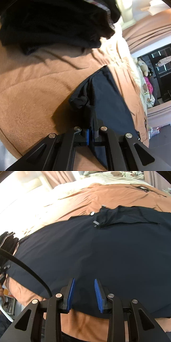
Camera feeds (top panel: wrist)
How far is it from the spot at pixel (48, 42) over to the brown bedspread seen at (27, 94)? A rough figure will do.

It's about 4 inches.

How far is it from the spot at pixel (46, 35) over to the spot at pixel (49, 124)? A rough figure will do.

It's about 5 inches.

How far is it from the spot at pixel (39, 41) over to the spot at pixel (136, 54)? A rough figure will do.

It's about 66 inches.

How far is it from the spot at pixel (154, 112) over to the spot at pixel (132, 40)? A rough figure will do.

It's about 61 inches.

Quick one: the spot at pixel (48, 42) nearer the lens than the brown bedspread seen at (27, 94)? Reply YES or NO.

NO

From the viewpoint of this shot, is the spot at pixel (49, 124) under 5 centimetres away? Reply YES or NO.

NO

